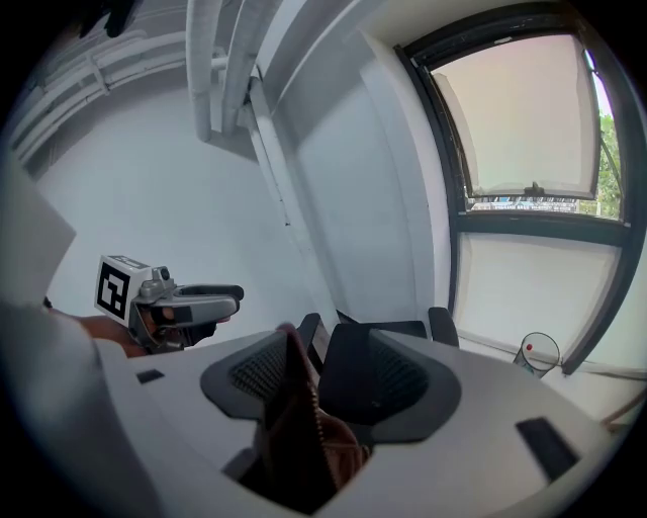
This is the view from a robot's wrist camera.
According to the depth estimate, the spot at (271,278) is 129.8 cm from the camera.
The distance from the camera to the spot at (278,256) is 131.2 cm.
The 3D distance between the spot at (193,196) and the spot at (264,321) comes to 119.6 cm.
